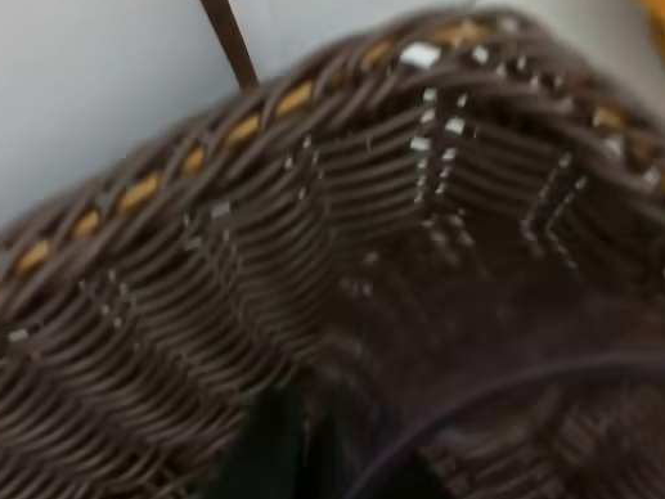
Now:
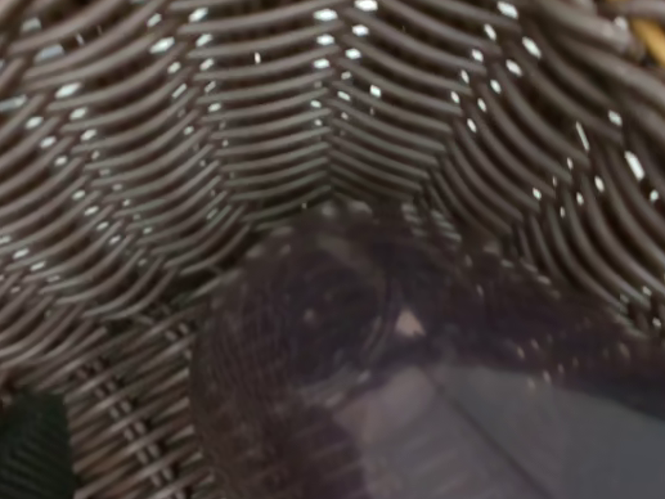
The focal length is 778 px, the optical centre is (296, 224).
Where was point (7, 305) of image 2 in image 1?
[175, 392]
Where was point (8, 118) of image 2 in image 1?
[191, 257]
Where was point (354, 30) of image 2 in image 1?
[442, 173]
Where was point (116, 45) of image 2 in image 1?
[268, 201]
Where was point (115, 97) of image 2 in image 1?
[264, 235]
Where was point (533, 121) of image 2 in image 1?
[588, 241]
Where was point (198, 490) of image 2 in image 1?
out of view
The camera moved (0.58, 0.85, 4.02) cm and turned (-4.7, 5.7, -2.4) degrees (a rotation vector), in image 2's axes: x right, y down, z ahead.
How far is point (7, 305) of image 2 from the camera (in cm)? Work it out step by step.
Match in image 1: (175, 392)
Lens distortion: small
Without the rotation = (175, 392) rotated by (4.7, -5.7, 2.4) degrees = (91, 322)
Parallax in x = 91 - 7 = 84 px
Pixels from centre = 91 - 296 = -205 px
Depth = (focal length · move right - pixels from centre · move ahead) / parallax = (778 · 0.58 - (-205) · 4.02) / 84 = (451.24 - (-824.1)) / 84 = 1275.34 / 84 = 15.2 cm
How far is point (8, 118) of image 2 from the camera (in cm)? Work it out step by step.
Match in image 1: (191, 257)
Lens distortion: small
Without the rotation = (191, 257) rotated by (4.7, -5.7, 2.4) degrees = (111, 187)
Parallax in x = 111 - 8 = 103 px
Pixels from centre = 111 - 296 = -185 px
Depth = (focal length · move right - pixels from centre · move ahead) / parallax = (778 · 0.58 - (-185) · 4.02) / 103 = (451.24 - (-743.7)) / 103 = 1194.94 / 103 = 11.6 cm
